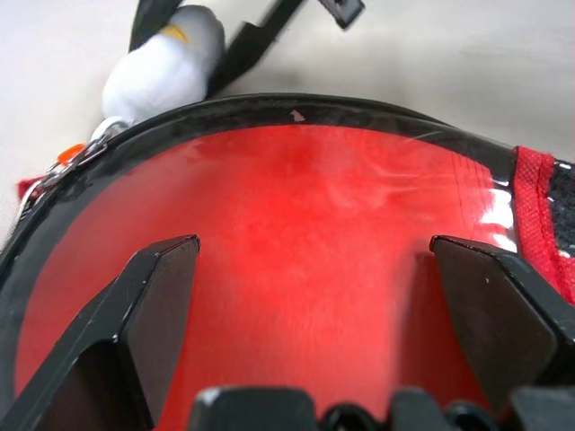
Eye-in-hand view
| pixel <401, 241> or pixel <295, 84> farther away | pixel <295, 84> |
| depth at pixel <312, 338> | 9.6 centimeters |
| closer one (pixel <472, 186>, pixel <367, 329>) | pixel <367, 329> |
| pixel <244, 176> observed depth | 13.2 centimeters |
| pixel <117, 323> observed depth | 5.9 centimeters |
